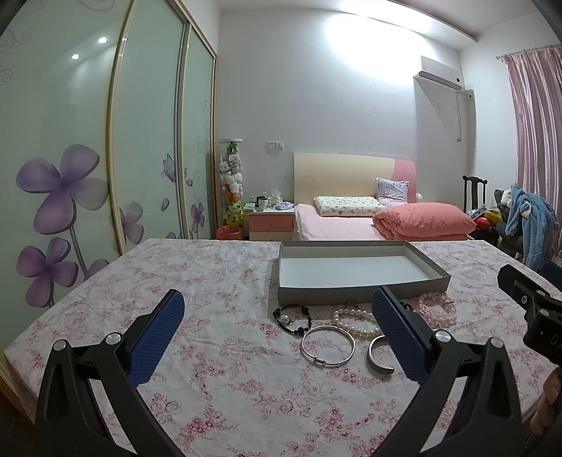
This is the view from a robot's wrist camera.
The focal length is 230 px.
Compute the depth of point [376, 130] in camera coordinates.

I'd say 229.7 cm.

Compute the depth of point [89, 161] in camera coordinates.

I'd say 61.8 cm.

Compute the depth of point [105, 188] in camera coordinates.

I'd say 74.7 cm.

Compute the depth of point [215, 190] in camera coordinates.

I'd say 241.4 cm.

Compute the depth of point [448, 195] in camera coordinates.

I'd say 247.4 cm.

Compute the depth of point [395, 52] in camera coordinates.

I'd say 198.2 cm.

